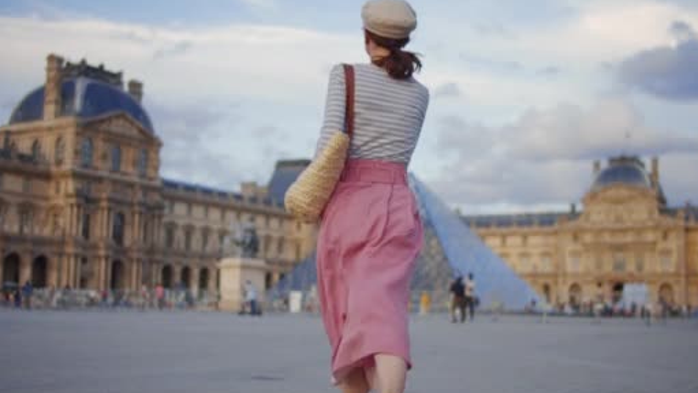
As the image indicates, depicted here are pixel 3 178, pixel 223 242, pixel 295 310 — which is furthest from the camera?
pixel 223 242

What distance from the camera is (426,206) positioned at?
40426 mm

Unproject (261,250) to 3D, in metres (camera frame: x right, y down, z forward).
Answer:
(-7.59, 4.69, 79.86)

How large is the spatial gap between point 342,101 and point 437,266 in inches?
1379

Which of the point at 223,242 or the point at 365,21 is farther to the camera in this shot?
the point at 223,242

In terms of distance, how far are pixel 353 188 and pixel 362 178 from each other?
0.06m

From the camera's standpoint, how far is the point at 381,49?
11.1 ft

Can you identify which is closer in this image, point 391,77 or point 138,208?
point 391,77

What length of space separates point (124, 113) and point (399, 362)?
6269cm

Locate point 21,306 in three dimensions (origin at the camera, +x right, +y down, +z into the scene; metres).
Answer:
(-13.06, 4.38, 36.71)

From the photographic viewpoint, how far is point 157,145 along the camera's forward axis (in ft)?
218

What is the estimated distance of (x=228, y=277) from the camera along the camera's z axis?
31774mm

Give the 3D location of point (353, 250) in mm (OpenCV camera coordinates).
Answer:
(14, 184, 3139)

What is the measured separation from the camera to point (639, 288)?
49.9 meters

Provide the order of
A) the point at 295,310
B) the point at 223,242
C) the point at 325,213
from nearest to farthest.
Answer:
1. the point at 325,213
2. the point at 295,310
3. the point at 223,242

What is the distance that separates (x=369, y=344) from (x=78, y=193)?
58969mm

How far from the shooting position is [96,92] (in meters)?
63.2

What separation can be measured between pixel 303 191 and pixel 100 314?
880 inches

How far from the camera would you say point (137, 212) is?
63.8m

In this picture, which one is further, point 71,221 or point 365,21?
point 71,221

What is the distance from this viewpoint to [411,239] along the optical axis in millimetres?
3193

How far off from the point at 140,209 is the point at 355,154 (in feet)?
205

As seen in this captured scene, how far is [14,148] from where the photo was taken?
199 ft
